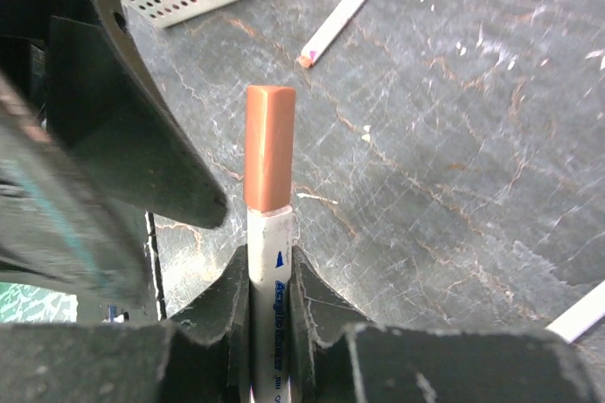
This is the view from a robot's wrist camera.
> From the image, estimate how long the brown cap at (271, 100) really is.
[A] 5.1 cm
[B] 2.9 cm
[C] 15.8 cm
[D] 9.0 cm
[B]
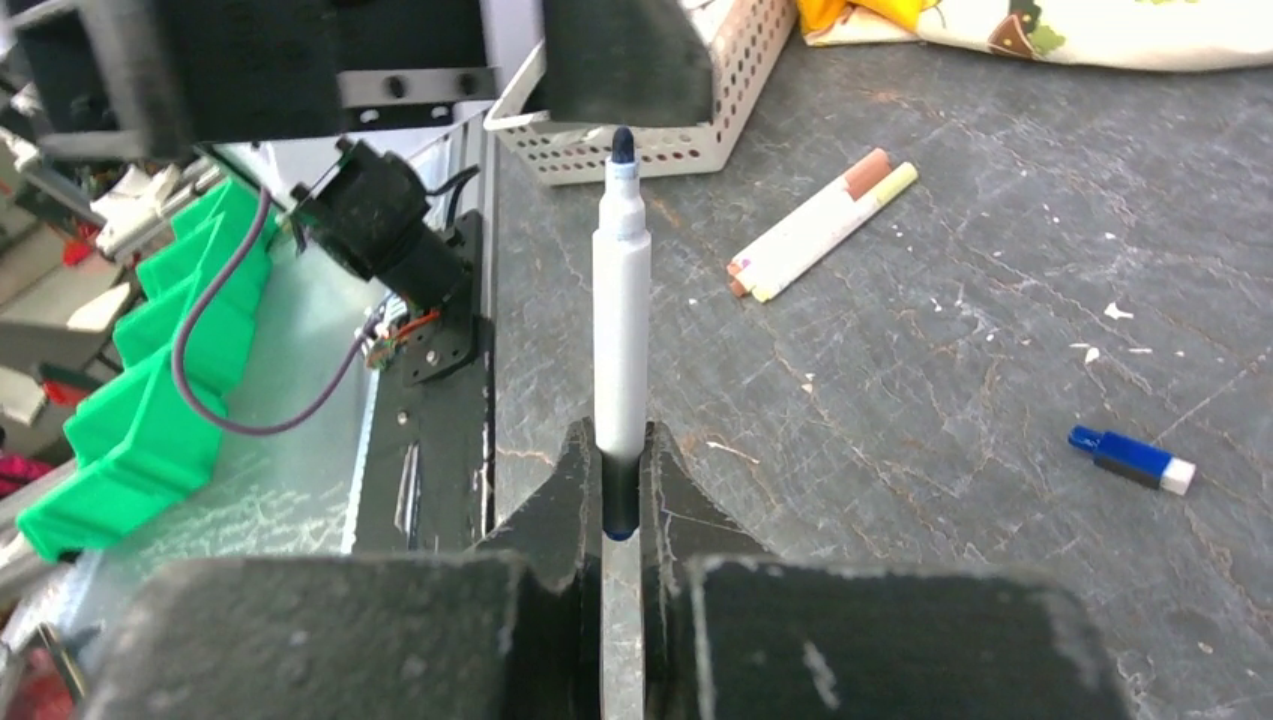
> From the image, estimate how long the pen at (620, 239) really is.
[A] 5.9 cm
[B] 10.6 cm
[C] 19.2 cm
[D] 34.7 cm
[A]
